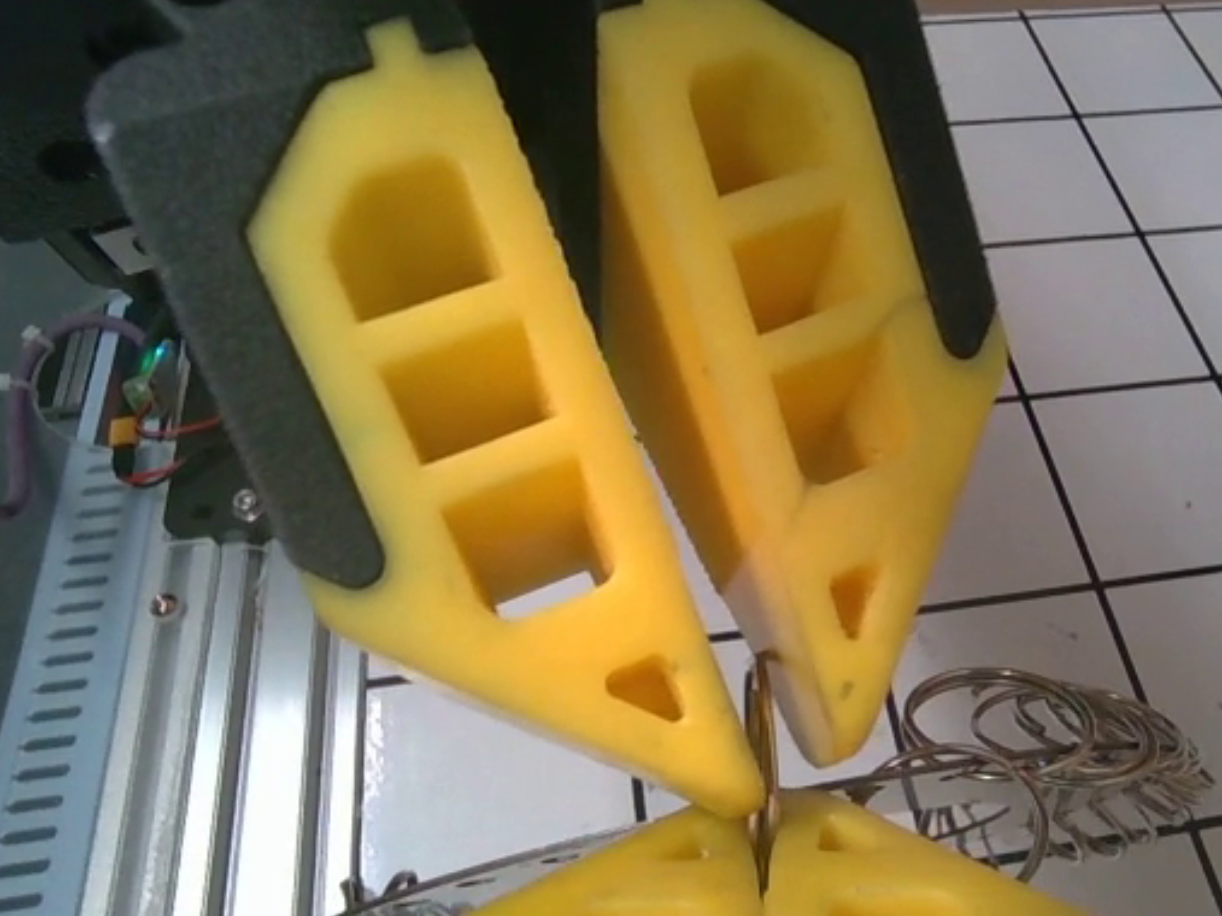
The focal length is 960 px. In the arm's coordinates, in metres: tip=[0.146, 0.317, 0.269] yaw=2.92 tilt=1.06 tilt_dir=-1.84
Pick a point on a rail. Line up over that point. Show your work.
Rail: pixel (114, 825)
Going straight down, the gripper lands at: (760, 848)
Error right in the picture: about -0.204 m
Error up in the picture: about 0.069 m
Picture right, in the arm's axes = (cos(yaw), sin(yaw)) = (cos(2.92), sin(2.92)) = (-0.976, 0.220)
Picture up, in the arm's axes = (-sin(yaw), cos(yaw)) = (-0.220, -0.976)
Move = error right * picture right + error up * picture up = -0.204 * (-0.976, 0.220) + 0.069 * (-0.220, -0.976) = (0.184, -0.112) m
Target = tip + move = (0.146, 0.317) + (0.184, -0.112) = (0.330, 0.205) m
Distance to move = sqrt(0.184^2 + (-0.112)^2) = 0.215 m
Lined up before moving (within 0.02 m)? 0.215 >= 0.02, so no
